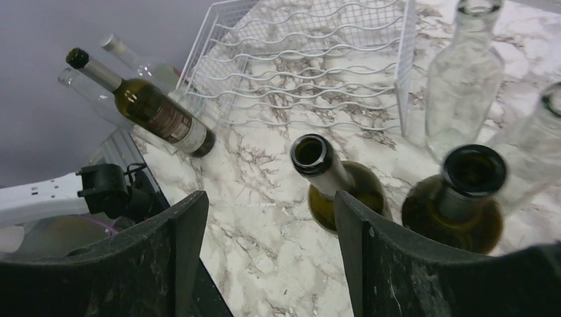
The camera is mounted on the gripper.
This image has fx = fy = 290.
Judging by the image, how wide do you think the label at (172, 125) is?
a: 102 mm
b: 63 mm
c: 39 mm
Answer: b
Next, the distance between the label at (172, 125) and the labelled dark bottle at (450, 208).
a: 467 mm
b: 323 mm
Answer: a
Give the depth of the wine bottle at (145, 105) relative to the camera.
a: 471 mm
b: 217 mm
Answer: a
